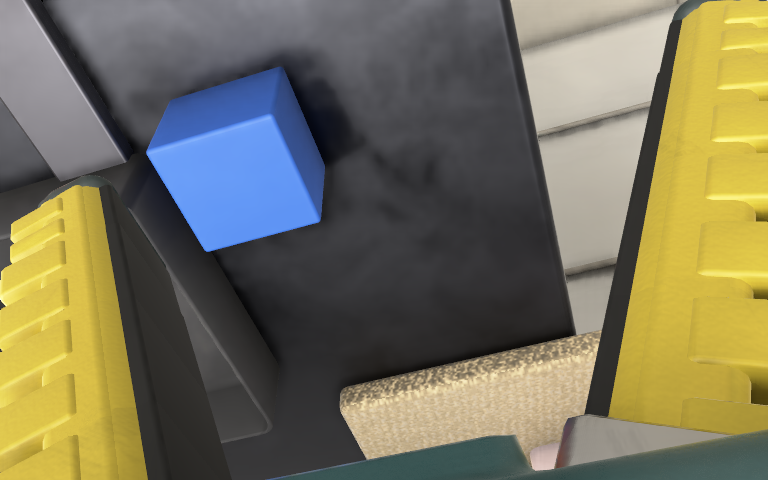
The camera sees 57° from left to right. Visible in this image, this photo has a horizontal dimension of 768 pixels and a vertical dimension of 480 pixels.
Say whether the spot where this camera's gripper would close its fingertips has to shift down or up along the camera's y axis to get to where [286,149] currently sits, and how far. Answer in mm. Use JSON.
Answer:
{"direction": "up", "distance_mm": 23}

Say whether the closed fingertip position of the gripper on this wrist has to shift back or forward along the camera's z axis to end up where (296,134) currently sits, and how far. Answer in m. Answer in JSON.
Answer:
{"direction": "forward", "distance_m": 0.187}

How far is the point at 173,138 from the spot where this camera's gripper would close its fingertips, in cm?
19.3

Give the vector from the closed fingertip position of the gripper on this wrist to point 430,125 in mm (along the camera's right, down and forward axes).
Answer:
(23, -41, 217)

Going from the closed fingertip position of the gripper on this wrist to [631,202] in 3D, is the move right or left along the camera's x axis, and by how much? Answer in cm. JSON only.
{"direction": "right", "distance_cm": 3.0}

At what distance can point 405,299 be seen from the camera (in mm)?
430

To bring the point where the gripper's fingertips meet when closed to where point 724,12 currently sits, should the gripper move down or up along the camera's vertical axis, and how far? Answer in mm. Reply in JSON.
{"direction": "up", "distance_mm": 19}

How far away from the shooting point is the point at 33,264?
11.7 centimetres

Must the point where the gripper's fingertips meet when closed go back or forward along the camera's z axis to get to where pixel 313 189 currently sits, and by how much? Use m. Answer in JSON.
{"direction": "forward", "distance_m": 0.192}

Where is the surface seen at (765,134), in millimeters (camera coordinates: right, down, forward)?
(46, -13, 86)

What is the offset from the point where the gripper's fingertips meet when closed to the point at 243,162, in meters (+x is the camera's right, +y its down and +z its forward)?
(-0.063, -0.017, 0.170)

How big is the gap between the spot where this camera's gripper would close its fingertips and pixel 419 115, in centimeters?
21.9

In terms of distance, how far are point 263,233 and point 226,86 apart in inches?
2.83

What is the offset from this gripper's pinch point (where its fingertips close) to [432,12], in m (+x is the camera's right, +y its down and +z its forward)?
(0.021, -0.087, 0.182)

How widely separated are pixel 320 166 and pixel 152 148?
8.6 centimetres

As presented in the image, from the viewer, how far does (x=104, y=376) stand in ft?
0.296

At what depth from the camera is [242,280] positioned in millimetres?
418

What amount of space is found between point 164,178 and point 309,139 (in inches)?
2.90

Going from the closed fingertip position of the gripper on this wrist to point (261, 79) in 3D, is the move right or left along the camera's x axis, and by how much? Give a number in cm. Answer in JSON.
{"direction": "left", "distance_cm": 5.8}

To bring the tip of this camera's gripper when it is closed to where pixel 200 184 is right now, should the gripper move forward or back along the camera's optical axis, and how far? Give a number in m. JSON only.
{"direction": "forward", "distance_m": 0.177}
